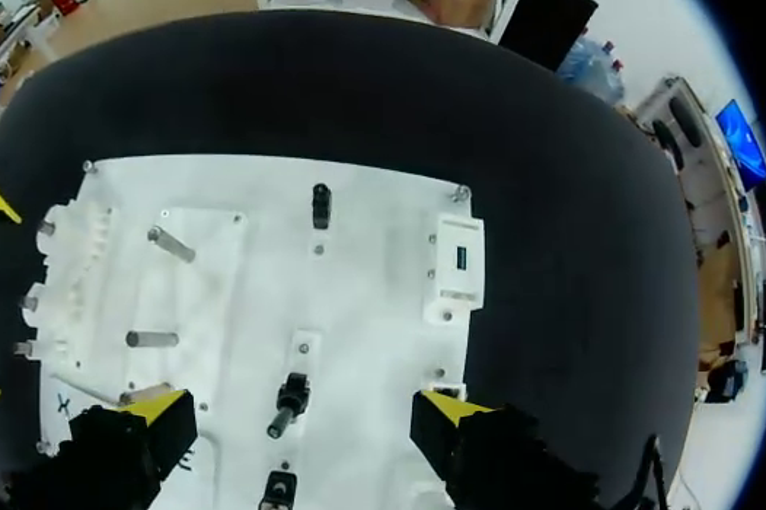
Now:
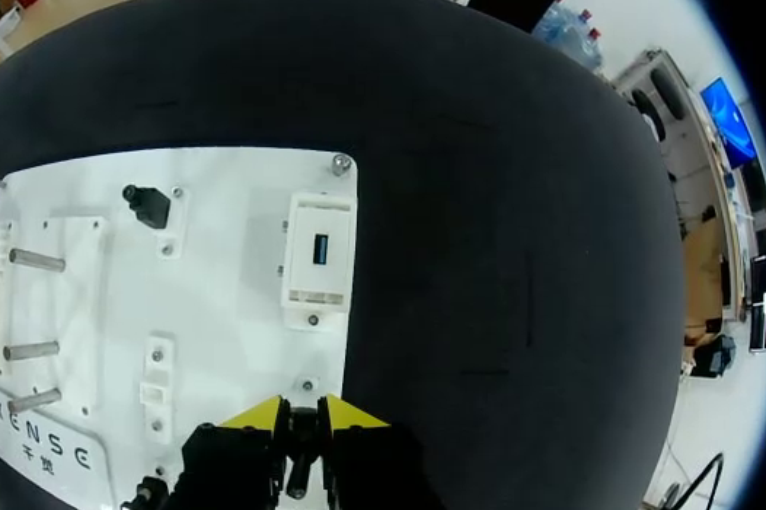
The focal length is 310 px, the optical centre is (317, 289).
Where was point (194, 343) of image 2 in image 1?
[341, 335]
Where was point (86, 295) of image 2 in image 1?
[219, 286]
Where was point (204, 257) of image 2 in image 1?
[353, 259]
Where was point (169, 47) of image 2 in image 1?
[283, 66]
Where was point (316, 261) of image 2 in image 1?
[459, 267]
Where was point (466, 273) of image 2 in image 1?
[544, 285]
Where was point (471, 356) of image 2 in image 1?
[548, 351]
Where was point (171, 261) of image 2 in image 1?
[321, 260]
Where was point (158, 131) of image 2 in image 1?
[289, 143]
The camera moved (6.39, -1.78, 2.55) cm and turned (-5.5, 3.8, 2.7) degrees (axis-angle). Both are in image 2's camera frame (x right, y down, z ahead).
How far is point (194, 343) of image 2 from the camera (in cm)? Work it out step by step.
Match in image 1: (341, 335)
Lens distortion: too large to triangulate
Estimated depth ≈ 14.3 cm
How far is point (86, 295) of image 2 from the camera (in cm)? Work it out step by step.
Match in image 1: (219, 286)
Lens distortion: too large to triangulate
Estimated depth ≈ 14.0 cm
